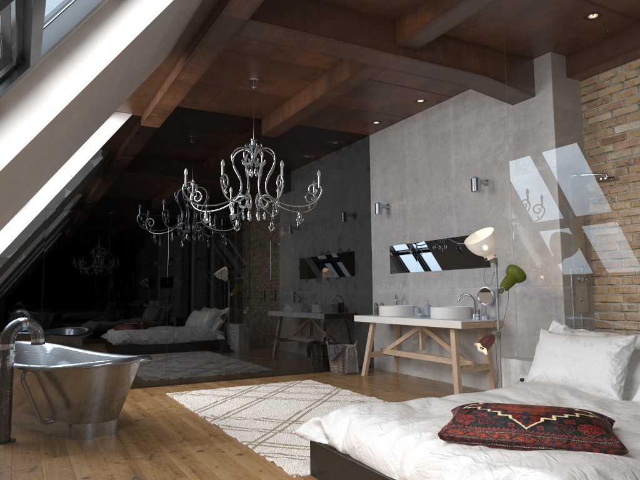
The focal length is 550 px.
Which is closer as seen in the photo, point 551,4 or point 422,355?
point 551,4

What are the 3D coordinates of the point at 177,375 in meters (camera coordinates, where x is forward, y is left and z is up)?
(6.53, 1.67, -1.60)

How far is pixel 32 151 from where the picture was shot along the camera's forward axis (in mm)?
2804

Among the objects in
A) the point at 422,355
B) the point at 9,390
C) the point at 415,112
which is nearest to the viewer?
the point at 9,390

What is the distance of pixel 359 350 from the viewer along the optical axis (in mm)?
7738

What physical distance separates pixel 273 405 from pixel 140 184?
10.1ft

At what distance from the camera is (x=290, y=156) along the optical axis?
7.50 metres

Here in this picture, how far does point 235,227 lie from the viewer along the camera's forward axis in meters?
6.30

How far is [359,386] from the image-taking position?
6.28 metres

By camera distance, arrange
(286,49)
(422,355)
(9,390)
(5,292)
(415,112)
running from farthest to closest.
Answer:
(415,112), (422,355), (5,292), (286,49), (9,390)

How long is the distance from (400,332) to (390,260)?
0.98m

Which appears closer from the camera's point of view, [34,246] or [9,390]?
[9,390]

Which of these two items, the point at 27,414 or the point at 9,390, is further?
the point at 27,414

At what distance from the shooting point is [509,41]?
502 centimetres

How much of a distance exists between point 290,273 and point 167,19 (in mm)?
4449

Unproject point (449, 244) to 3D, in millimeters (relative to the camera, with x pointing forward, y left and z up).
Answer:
(6540, -1523, -55)

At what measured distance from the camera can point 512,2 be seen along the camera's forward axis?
4450mm

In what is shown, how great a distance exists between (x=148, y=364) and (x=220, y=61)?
3470 millimetres

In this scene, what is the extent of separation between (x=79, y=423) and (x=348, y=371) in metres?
3.73

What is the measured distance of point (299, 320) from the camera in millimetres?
7344

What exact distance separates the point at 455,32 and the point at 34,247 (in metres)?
4.79

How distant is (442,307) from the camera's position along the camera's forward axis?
594cm

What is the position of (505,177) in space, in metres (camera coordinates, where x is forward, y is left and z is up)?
(5.82, -1.95, 0.66)
